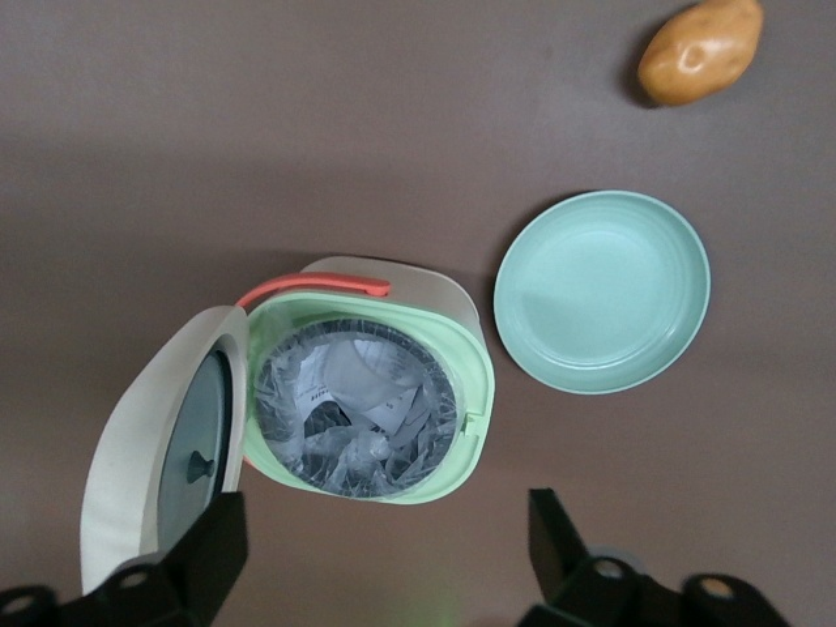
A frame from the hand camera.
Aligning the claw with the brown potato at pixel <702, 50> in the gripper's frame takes nine inches right and nine inches up.
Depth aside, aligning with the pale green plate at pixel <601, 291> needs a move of seven inches right and one inch up.
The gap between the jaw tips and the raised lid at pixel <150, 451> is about four inches.
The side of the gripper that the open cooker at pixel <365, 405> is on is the left.
